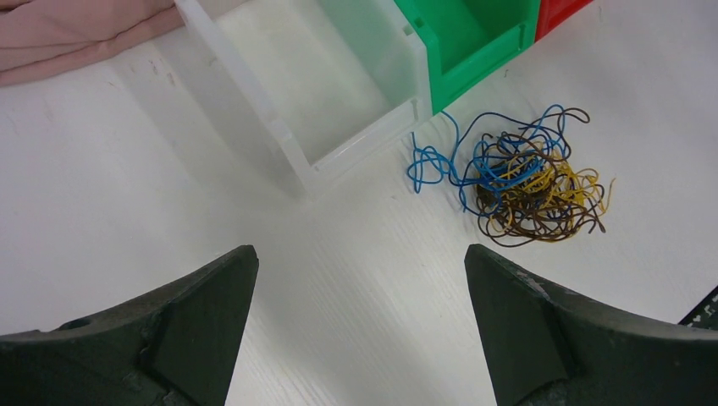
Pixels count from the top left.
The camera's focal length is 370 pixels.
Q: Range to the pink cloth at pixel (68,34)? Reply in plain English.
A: The estimated depth of the pink cloth at pixel (68,34) from the camera is 250 millimeters.
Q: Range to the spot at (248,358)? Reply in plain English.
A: The estimated depth of the spot at (248,358) from the camera is 282 millimeters.
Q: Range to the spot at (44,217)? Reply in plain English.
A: The estimated depth of the spot at (44,217) from the camera is 261 millimeters.
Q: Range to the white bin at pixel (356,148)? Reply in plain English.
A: The estimated depth of the white bin at pixel (356,148) from the camera is 273 millimeters.
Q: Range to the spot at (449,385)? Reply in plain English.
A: The estimated depth of the spot at (449,385) from the camera is 313 millimeters.
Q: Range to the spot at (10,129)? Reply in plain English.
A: The estimated depth of the spot at (10,129) from the camera is 261 millimeters.
